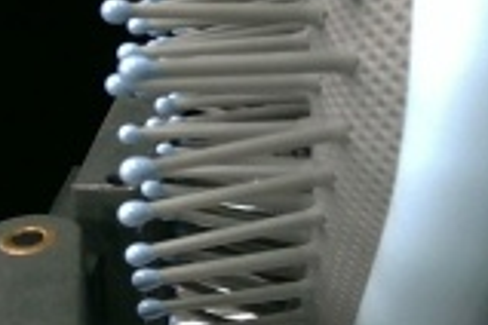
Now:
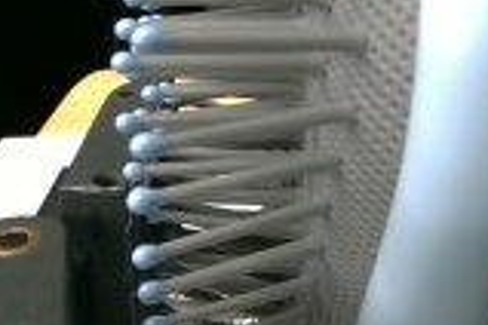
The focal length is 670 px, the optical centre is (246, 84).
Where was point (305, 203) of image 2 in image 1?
moved
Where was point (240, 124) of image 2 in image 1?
moved
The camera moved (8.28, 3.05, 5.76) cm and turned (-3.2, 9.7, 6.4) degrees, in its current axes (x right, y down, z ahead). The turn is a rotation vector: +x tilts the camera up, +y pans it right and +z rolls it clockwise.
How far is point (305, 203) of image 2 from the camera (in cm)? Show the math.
Same point in image 1: it moved, so can't triangulate
Depth by eye ≈ 8.0 cm
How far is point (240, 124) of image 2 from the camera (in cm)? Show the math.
Same point in image 1: it moved, so can't triangulate
Depth by eye ≈ 8.1 cm
